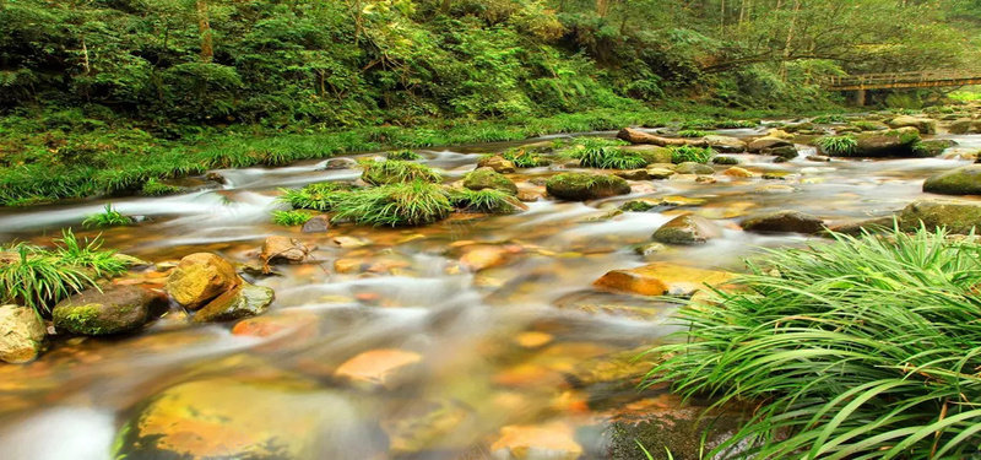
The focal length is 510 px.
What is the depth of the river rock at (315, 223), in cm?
594.9
